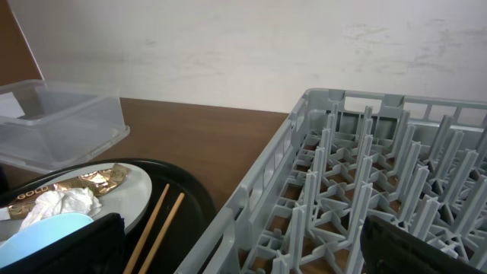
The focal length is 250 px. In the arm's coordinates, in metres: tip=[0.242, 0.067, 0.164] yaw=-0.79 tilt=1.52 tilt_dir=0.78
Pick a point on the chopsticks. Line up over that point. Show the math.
Chopsticks: pixel (163, 234)
Where the gripper would land: below the image
Gap right in the image ≈ -0.105 m
Gap up in the image ≈ 0.145 m
Image right, in the arm's axes = (cos(yaw), sin(yaw)) = (cos(-0.79), sin(-0.79)) = (0.704, -0.710)
Image up, in the arm's axes = (-sin(yaw), cos(yaw)) = (0.710, 0.704)
Move = gap right × image right + gap up × image up = -0.105 × (0.704, -0.710) + 0.145 × (0.710, 0.704) = (0.029, 0.177) m
Goal = tip + move = (0.242, 0.067) + (0.029, 0.177) = (0.271, 0.244) m
Length of the move = √(0.029² + 0.177²) = 0.179 m
Already lined up (within 0.02 m)? 0.179 ≥ 0.02, so no
